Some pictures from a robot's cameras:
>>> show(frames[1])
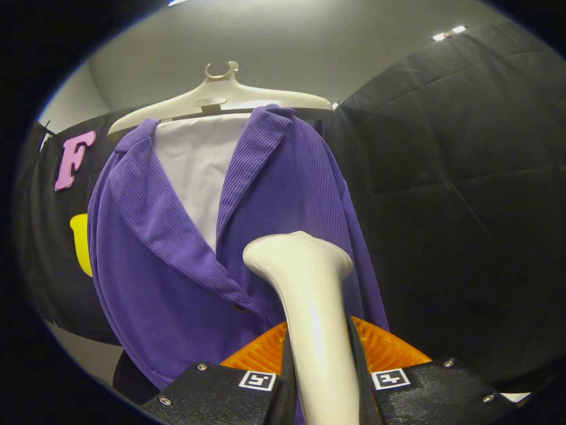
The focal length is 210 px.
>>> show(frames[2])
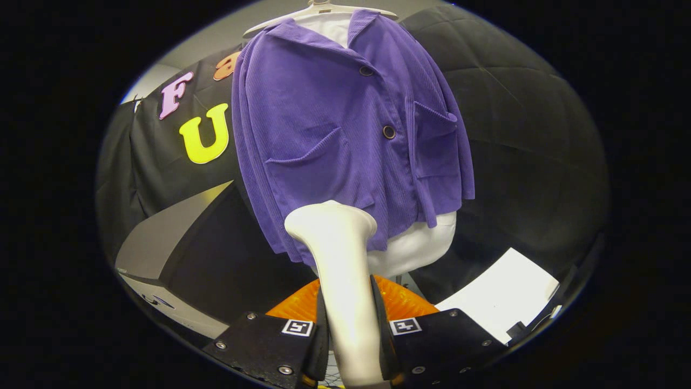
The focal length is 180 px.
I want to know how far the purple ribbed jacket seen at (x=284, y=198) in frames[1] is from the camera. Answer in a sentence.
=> The purple ribbed jacket seen at (x=284, y=198) in frames[1] sits about 19.5 centimeters away.
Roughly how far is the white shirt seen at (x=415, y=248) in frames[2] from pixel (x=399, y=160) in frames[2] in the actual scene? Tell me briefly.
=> Roughly 17.9 centimeters in a straight line.
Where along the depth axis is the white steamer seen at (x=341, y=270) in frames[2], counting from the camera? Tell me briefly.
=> Maybe 11.8 centimeters.
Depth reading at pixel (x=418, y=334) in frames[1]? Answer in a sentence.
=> The depth is 45.8 centimeters.
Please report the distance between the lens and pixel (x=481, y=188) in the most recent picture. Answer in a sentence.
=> It's about 55.0 centimeters away.
